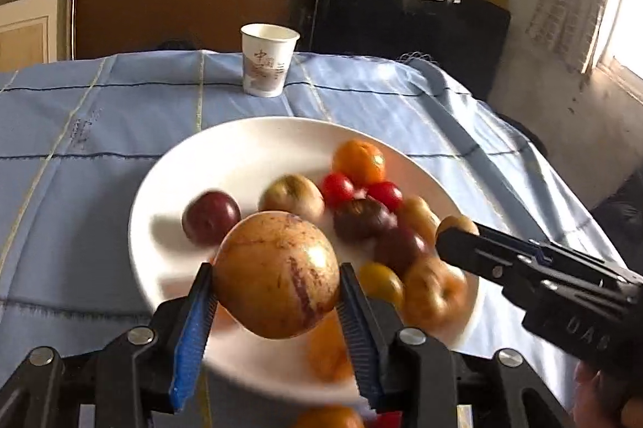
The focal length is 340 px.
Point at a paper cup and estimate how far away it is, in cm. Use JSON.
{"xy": [268, 60], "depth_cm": 39.9}
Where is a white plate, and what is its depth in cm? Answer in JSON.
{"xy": [181, 179], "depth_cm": 26.0}
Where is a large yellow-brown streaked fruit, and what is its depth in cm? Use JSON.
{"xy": [278, 272], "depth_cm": 9.8}
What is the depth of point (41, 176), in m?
0.268
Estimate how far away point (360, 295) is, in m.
0.098
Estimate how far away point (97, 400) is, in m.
0.053
